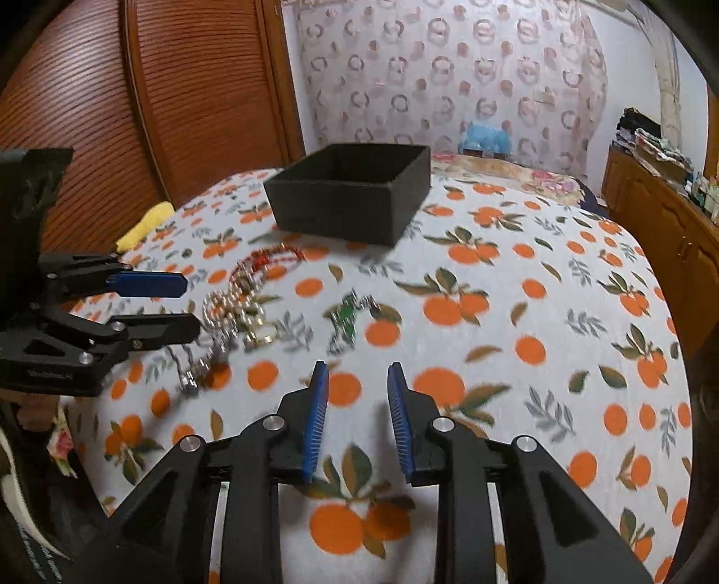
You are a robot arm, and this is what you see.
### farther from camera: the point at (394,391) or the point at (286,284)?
the point at (286,284)

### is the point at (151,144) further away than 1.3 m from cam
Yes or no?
no

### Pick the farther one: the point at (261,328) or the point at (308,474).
the point at (261,328)

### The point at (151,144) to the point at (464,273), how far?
1.021 m

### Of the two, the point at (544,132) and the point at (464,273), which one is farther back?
the point at (544,132)

